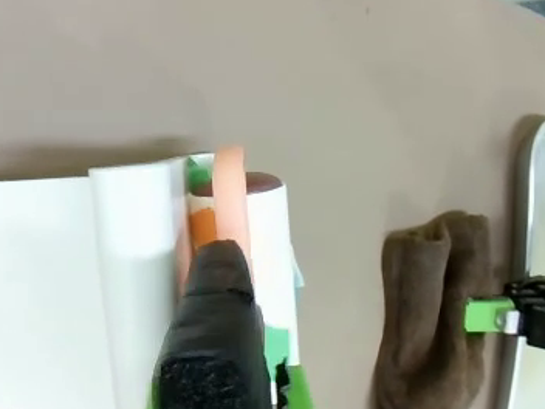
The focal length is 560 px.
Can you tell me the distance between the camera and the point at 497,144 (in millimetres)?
448

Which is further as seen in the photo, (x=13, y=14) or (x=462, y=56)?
(x=462, y=56)

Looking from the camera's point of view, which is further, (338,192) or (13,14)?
(338,192)

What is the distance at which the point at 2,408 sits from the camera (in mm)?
214

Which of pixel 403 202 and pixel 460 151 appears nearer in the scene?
pixel 403 202

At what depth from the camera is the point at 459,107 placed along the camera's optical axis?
41.1 cm

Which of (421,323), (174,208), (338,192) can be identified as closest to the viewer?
(174,208)

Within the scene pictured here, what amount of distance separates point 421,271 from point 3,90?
0.281m

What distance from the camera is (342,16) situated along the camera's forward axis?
0.333 m

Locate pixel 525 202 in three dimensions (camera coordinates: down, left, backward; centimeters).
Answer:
(-0.6, -22.3, -45.9)

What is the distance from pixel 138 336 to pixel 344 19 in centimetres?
24.4

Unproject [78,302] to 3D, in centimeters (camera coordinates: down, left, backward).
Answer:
(3.5, 6.9, -18.9)

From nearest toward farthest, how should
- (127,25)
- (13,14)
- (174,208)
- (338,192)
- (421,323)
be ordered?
(174,208) < (13,14) < (127,25) < (338,192) < (421,323)

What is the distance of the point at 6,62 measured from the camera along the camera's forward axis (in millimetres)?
220

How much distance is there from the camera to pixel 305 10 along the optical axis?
0.316 meters

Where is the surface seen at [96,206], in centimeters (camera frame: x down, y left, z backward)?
(0.0, 5.5, -16.8)

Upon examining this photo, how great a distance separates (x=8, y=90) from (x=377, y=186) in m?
0.232

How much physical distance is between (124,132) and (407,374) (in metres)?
0.253

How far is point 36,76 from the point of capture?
0.229 metres

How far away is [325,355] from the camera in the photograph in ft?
1.140

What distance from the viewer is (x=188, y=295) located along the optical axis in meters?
0.145

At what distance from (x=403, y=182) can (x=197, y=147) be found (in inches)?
6.30

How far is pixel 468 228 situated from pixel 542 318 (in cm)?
8.9
